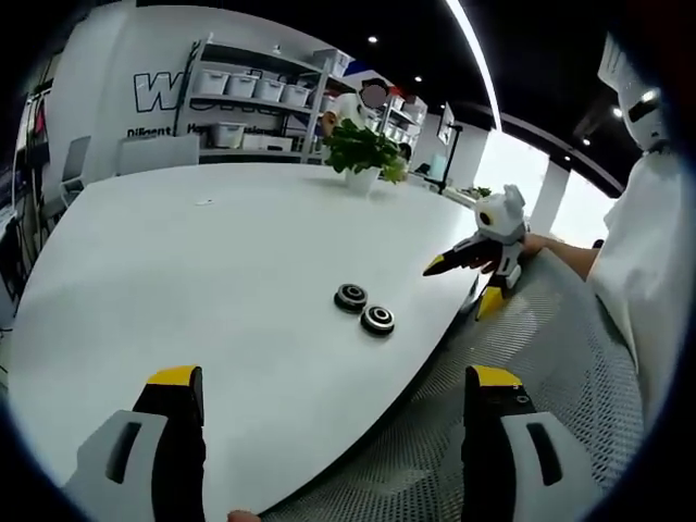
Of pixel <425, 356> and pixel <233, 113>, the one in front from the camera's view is pixel <425, 356>.
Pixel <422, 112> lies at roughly 390.7 centimetres from the camera.
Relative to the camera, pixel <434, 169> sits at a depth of 200.2 centimetres.
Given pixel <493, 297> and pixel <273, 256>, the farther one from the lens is pixel <273, 256>.
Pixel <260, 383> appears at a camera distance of 18.3 centimetres.
